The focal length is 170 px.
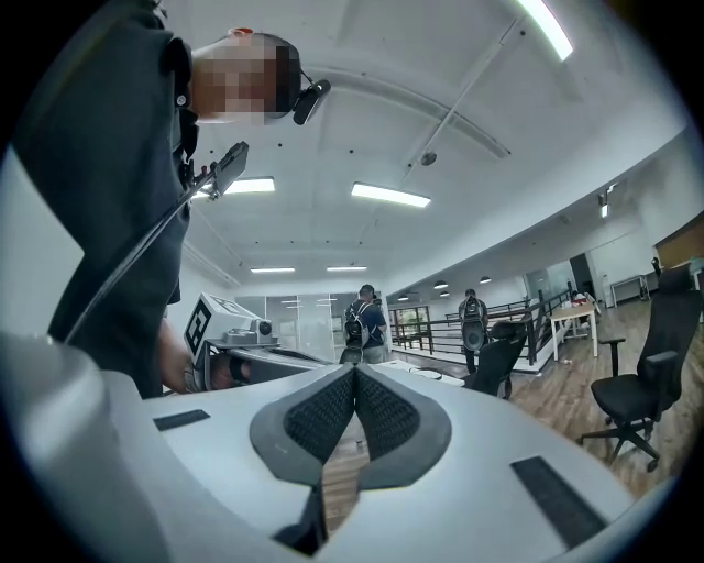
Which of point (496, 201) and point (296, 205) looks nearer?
point (496, 201)

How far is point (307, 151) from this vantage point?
81.86 inches

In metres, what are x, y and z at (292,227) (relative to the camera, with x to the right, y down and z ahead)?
(-1.545, -1.340, 3.823)

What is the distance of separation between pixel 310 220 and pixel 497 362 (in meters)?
3.997

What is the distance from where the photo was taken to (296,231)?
13.141 ft

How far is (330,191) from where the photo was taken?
9.651 feet

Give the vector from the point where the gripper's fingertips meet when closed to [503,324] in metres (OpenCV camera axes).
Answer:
(0.959, 0.226, 0.734)

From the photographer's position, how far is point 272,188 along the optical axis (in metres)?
1.750

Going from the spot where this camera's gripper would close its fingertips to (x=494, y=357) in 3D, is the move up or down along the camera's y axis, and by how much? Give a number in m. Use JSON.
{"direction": "down", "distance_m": 0.484}

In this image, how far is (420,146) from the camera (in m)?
2.074

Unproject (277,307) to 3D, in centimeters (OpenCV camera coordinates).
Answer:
(-248.1, 82.8, 501.8)

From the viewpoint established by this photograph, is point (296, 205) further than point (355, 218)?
No

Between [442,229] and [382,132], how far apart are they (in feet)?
8.247

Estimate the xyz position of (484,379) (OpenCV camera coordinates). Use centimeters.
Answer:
(97.7, 74.3, 95.5)

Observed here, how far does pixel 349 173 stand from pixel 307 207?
3.857 ft

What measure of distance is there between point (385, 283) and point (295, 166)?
4.632 m

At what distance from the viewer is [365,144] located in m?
2.064

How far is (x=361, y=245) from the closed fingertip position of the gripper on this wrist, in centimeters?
506.0

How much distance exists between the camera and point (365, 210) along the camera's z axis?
3531 millimetres

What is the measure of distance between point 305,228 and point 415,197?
275.7 cm

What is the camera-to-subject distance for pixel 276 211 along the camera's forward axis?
3.249m

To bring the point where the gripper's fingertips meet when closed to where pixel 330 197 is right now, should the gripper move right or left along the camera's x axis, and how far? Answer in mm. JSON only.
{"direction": "left", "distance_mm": 479}

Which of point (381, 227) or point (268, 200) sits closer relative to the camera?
point (268, 200)

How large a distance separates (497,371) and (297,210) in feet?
13.103

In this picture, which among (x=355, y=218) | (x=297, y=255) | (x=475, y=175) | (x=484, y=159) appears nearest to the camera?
(x=484, y=159)

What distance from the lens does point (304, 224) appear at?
3.813 m

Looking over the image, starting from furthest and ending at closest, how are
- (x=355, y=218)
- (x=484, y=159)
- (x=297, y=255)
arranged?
(x=297, y=255) > (x=355, y=218) > (x=484, y=159)
